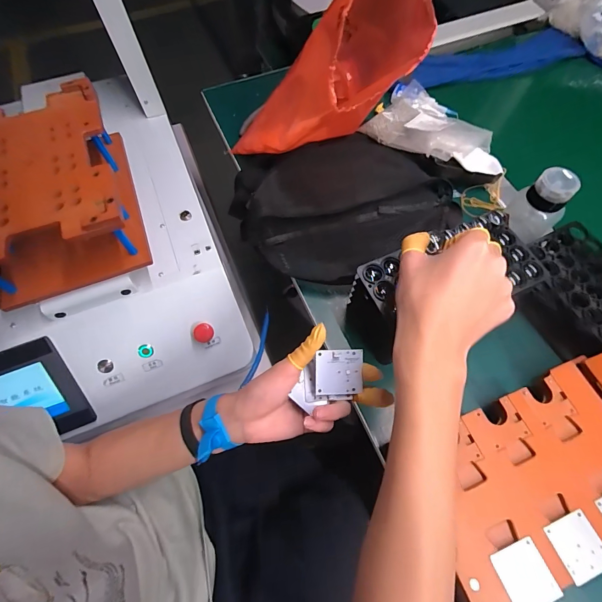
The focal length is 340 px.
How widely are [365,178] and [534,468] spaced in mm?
412

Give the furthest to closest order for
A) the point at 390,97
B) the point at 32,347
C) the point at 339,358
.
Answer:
the point at 390,97 → the point at 32,347 → the point at 339,358

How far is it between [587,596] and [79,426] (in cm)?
64.2

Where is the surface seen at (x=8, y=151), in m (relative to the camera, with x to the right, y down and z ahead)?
(-0.375, -0.191, 0.440)

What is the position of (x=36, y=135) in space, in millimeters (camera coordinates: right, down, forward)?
(-351, -220, 455)

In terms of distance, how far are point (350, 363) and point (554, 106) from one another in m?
0.864

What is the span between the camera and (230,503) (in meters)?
0.484

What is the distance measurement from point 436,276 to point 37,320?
1.692 feet

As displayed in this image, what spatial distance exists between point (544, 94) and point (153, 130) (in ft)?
2.817

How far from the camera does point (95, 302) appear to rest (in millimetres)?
484

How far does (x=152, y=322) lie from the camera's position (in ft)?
1.669

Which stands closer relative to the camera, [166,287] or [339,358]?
[339,358]

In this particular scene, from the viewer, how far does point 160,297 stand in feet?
1.650

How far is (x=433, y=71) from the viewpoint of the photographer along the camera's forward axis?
0.674 metres

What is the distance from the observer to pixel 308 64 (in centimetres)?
40.5

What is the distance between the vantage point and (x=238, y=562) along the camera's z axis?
44.9cm

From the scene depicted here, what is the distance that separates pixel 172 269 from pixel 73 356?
0.186m

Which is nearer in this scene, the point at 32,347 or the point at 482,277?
the point at 482,277

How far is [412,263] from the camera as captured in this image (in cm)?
30.1

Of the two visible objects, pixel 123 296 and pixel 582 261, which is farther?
pixel 123 296

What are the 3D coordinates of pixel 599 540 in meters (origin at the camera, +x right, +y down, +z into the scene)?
(0.278, 0.223, 0.320)

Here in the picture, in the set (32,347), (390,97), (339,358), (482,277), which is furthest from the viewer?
(390,97)

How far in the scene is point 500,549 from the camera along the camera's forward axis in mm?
320
